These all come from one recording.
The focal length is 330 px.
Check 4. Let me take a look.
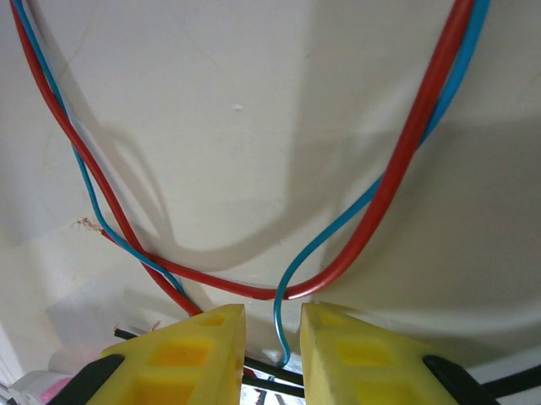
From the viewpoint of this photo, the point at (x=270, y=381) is 11.0 cm away.
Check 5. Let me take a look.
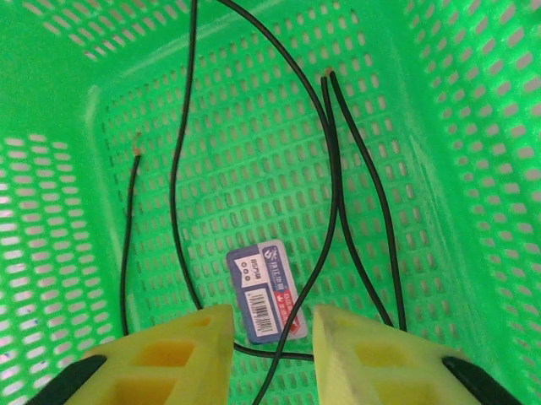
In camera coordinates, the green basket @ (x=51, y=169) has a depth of 19.5 cm.
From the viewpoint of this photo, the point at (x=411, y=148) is 16.0 cm away.
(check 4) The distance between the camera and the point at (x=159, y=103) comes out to 9.1 cm.
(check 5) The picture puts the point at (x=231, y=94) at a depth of 18.5 cm.
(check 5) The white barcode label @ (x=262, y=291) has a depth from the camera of 18.3 cm.
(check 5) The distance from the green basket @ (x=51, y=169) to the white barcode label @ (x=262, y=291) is 14.3 cm.
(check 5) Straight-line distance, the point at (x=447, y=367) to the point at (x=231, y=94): 16.3 cm.
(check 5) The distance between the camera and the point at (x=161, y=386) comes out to 6.0 cm.
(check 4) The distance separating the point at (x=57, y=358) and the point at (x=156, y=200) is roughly 19.5 cm.
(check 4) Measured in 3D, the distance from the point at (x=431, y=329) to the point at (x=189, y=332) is 5.6 cm.
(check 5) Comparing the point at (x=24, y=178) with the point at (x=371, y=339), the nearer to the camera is the point at (x=371, y=339).
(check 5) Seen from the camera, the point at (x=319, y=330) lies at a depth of 8.2 cm.
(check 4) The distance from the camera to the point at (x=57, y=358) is 22.7 cm.
